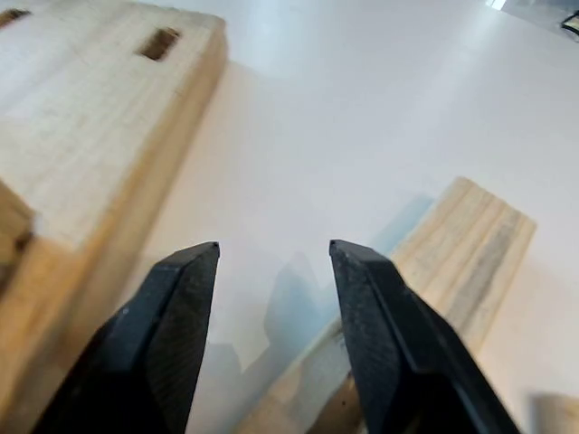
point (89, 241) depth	9 cm.
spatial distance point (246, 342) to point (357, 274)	6 cm.
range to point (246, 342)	11 cm.
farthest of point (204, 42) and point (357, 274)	Point (204, 42).
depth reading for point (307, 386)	9 cm.
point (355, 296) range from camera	8 cm.
